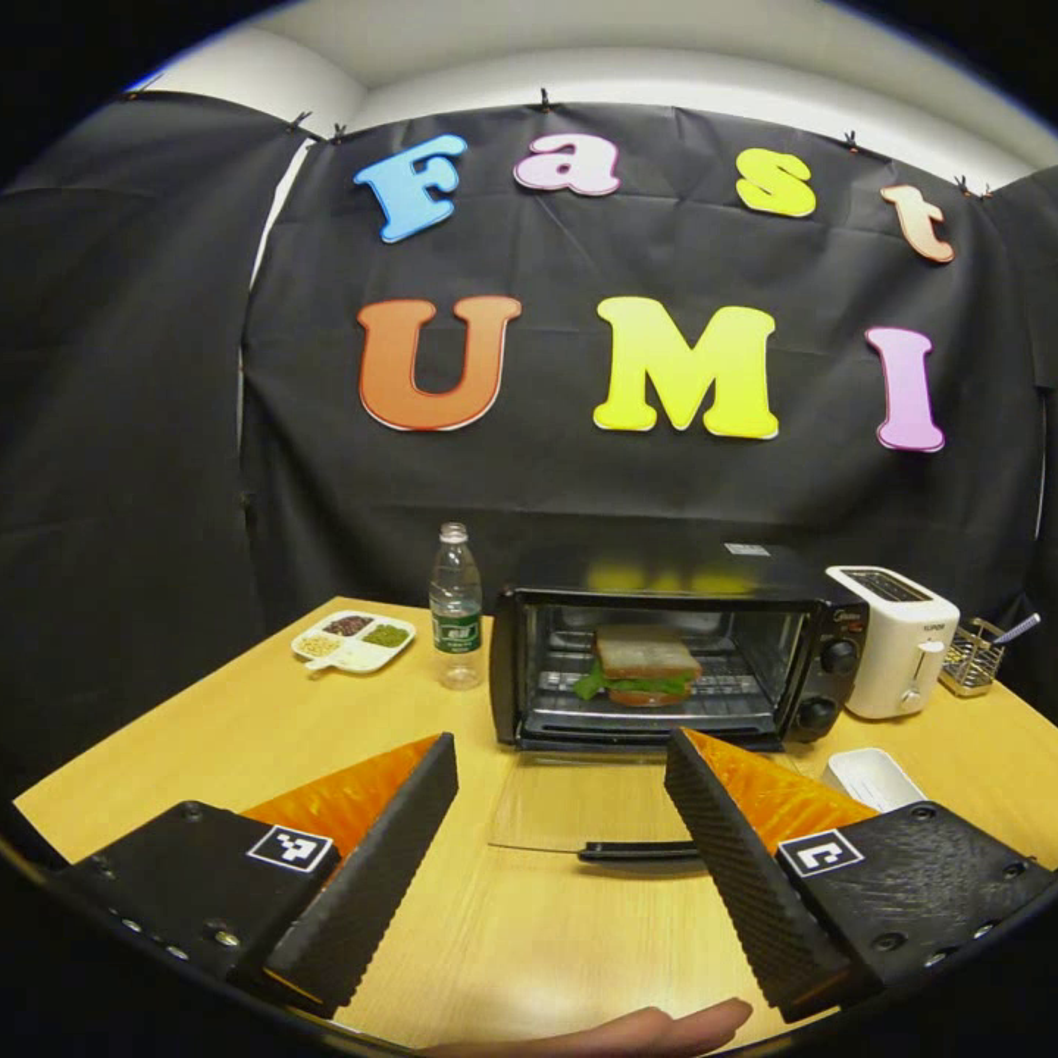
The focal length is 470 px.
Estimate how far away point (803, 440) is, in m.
0.76
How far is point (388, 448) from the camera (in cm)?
78.9
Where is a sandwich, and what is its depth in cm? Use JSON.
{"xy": [647, 670], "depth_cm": 44.7}
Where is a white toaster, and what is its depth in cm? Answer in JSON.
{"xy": [914, 619], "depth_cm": 39.1}
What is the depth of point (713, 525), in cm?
79.9
